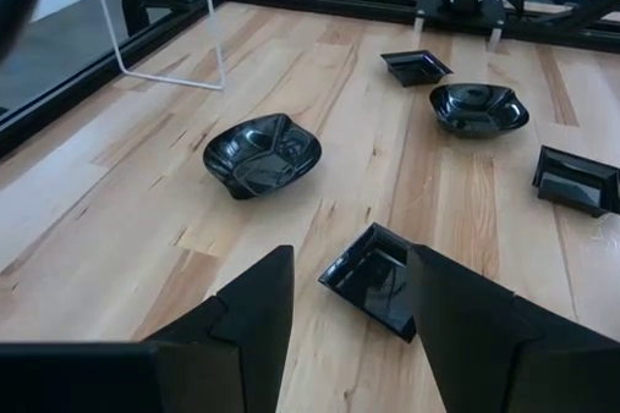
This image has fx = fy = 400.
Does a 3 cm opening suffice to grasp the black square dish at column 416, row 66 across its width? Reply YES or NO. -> NO
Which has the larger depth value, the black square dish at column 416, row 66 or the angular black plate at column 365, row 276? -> black square dish
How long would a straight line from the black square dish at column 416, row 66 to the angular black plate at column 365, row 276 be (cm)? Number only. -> 30.0
